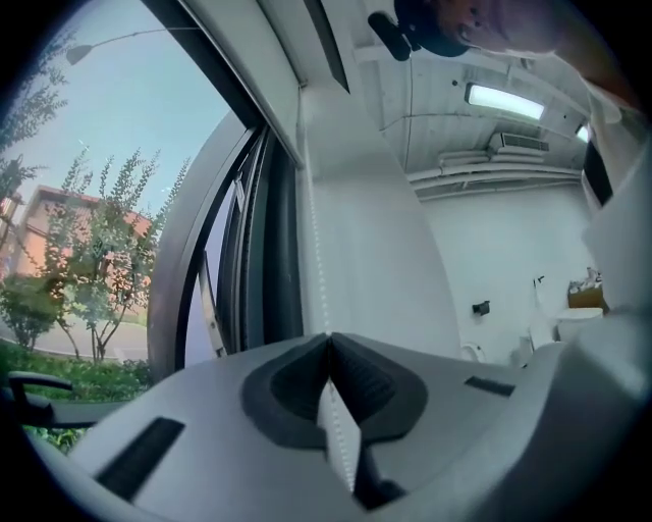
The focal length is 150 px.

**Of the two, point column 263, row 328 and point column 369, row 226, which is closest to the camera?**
point column 263, row 328

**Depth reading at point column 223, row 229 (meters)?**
approximately 0.30 m

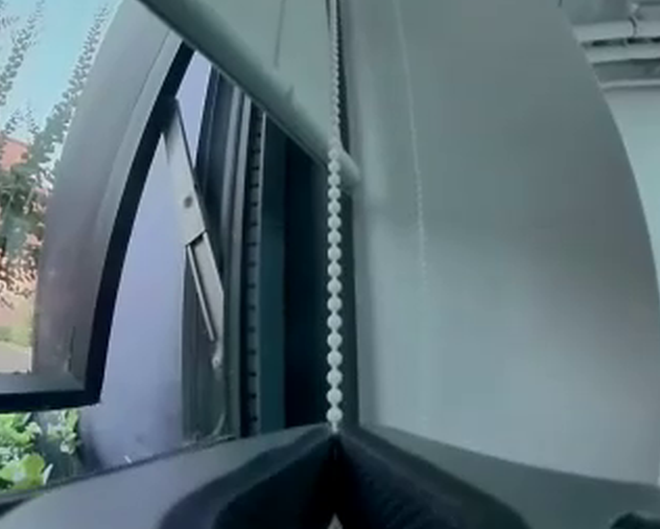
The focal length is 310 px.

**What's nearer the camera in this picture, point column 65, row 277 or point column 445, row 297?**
point column 445, row 297

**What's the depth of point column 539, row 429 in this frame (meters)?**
approximately 0.18 m

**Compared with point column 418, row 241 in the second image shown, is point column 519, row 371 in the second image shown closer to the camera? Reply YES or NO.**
YES

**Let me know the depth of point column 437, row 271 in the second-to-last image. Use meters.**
approximately 0.19 m

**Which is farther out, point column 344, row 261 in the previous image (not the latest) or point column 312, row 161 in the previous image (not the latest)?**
point column 312, row 161 in the previous image (not the latest)

